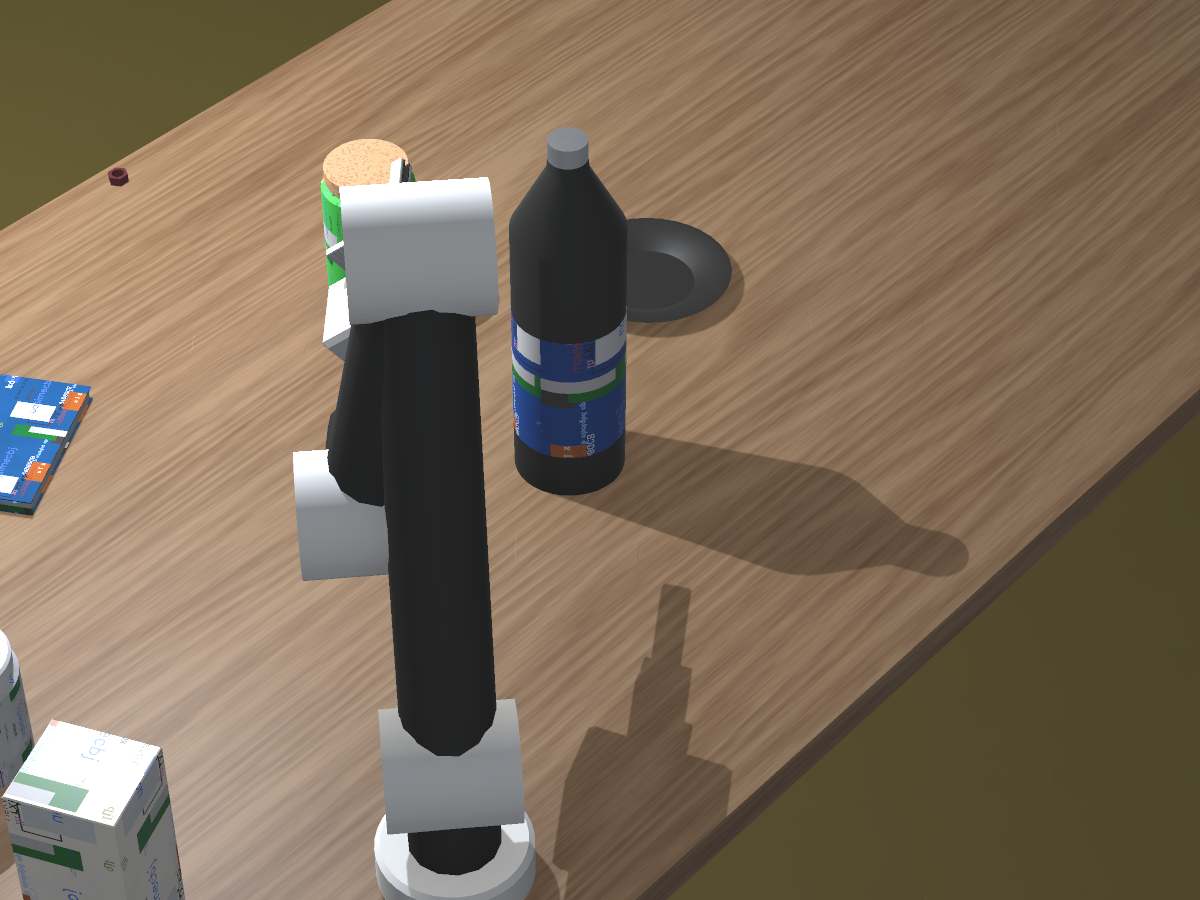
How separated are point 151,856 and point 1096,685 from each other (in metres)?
1.60

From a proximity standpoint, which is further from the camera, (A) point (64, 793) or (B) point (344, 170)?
(B) point (344, 170)

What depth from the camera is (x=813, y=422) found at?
226.7 centimetres

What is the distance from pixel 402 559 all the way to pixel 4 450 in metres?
0.58

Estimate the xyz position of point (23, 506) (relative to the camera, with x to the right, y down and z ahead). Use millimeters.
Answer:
(-447, 44, 2179)

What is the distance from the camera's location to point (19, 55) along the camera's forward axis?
404.6cm

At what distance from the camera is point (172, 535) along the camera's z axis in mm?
2168

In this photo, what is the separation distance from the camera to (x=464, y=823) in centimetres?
183.1

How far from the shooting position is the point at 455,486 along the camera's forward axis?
1.74 m

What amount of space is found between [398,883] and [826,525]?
493mm

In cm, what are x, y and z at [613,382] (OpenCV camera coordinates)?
(1.0, -5.2, 214.5)

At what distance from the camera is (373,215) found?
1.66 m

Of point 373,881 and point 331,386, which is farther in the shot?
point 331,386

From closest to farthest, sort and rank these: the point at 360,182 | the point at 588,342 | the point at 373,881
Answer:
the point at 373,881 → the point at 588,342 → the point at 360,182

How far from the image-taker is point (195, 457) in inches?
87.97

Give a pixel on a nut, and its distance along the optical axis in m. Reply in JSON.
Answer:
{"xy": [118, 176], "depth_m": 2.509}

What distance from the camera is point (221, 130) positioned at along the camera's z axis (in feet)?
8.41

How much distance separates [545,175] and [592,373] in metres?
0.17
